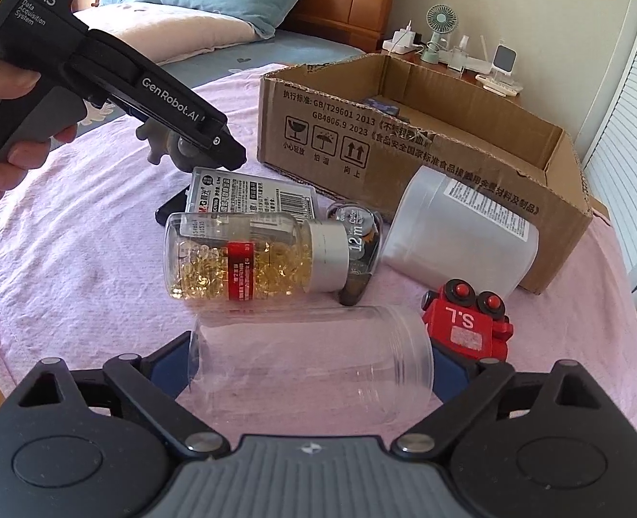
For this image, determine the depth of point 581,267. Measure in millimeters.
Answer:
268mm
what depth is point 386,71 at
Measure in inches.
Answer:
16.4in
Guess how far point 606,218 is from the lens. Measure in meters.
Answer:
0.363m
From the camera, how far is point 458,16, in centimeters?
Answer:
99.1cm
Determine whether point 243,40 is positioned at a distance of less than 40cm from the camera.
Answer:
no
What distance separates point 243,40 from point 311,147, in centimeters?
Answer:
85.0cm
